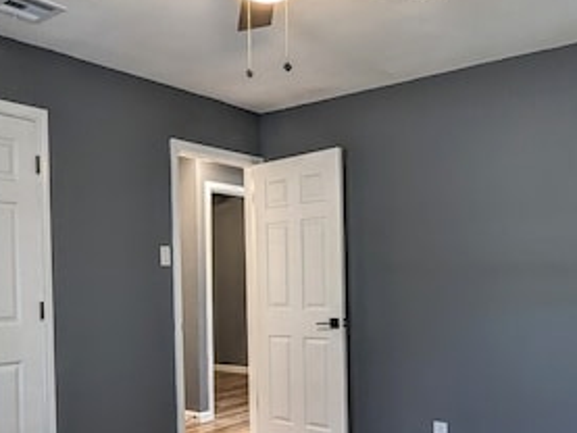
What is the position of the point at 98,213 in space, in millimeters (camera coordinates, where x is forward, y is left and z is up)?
(3582, 1081, 6)

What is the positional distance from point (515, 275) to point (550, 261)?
0.68ft

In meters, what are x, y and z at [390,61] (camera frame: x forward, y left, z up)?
(3.79, -0.58, 0.88)

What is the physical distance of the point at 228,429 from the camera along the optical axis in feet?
16.8

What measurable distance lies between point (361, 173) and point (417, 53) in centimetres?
91

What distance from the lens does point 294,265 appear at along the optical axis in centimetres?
439

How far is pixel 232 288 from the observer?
8429 mm

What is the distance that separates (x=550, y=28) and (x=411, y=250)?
1452mm

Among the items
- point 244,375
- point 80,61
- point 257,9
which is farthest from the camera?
point 244,375

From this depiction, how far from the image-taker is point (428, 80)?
4074 mm

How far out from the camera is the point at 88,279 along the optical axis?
11.4 feet

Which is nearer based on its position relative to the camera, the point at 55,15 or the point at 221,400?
the point at 55,15

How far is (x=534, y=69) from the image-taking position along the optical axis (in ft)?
12.1

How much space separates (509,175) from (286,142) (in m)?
1.67

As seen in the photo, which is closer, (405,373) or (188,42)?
(188,42)

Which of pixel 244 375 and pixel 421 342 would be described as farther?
pixel 244 375

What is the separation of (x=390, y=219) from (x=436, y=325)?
2.45ft

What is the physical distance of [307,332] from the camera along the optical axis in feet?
14.0

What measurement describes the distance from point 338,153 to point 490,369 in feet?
5.48

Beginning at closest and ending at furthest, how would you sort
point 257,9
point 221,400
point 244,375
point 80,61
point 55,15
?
point 257,9 < point 55,15 < point 80,61 < point 221,400 < point 244,375

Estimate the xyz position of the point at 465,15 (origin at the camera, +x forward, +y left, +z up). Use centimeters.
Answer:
(317, -84, 94)

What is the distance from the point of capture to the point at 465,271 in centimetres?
381

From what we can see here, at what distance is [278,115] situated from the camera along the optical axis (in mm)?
4791
